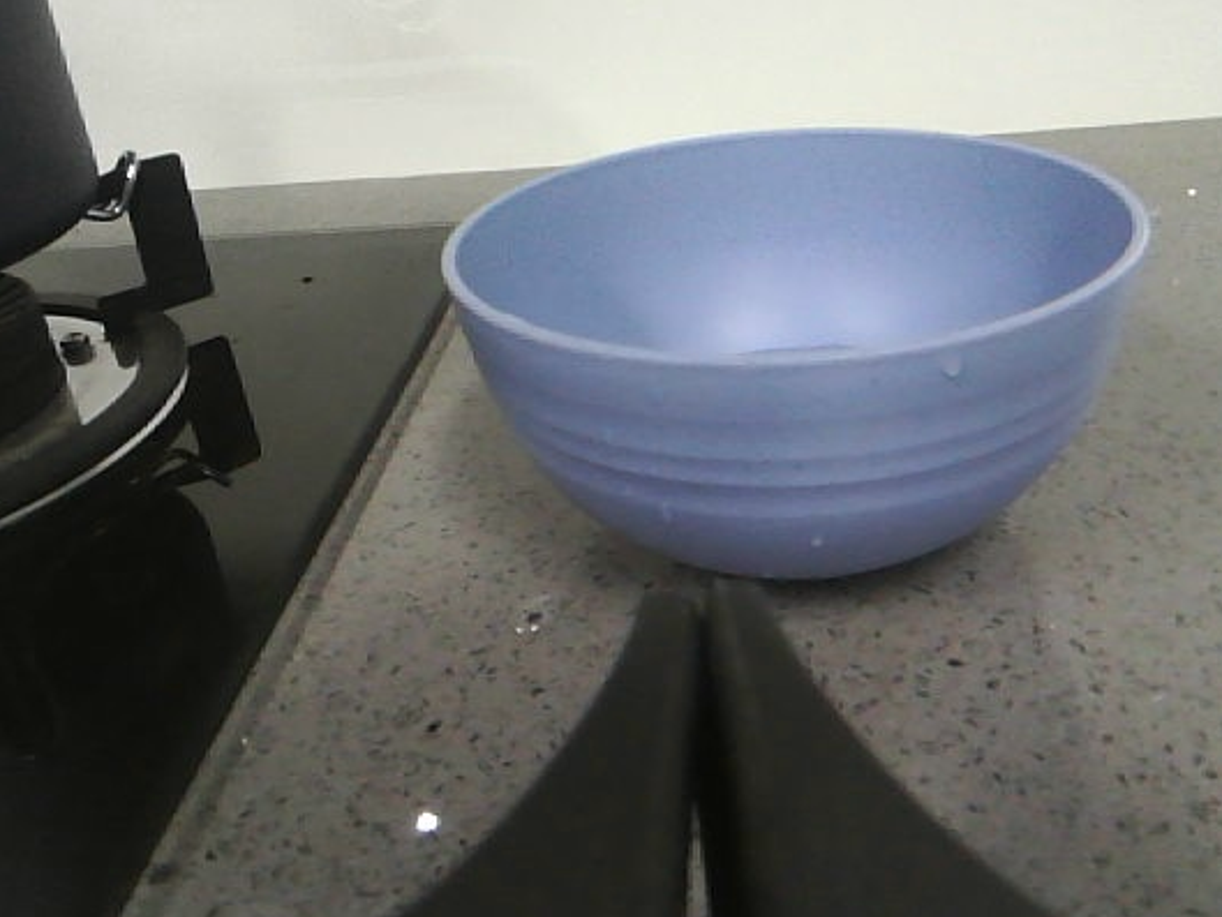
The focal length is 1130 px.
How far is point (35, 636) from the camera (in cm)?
24.6
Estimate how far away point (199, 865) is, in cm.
19.3
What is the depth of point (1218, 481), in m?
0.28
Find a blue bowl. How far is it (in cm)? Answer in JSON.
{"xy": [788, 271], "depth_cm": 33.2}
